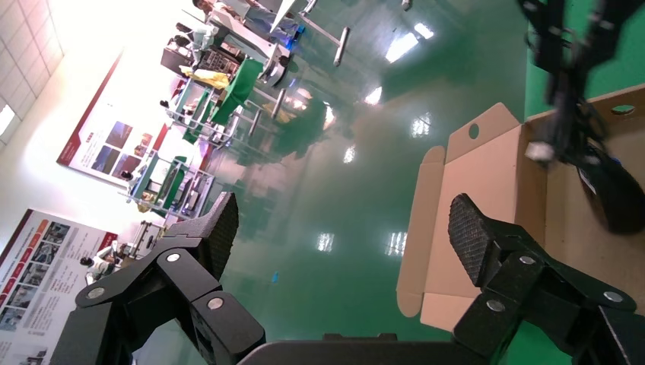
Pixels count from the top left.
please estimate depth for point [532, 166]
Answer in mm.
roughly 418mm
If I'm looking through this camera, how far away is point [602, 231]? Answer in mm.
roughly 353mm
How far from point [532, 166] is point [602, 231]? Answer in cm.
roughly 10.4cm
